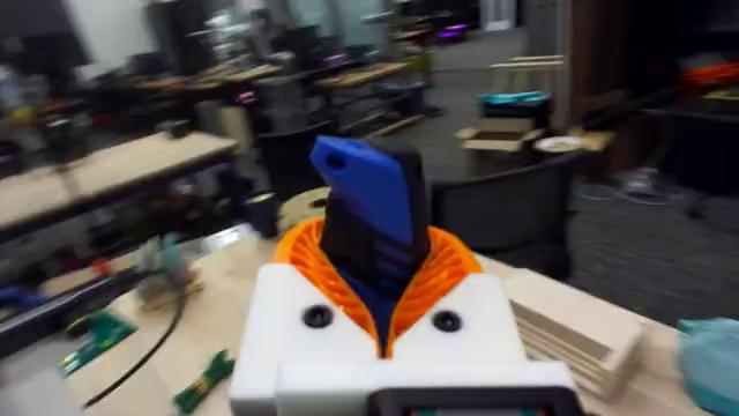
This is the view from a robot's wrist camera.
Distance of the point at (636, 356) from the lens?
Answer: 1.7 feet
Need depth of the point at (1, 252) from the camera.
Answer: 8.2 feet
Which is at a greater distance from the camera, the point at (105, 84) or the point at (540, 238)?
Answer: The point at (105, 84)
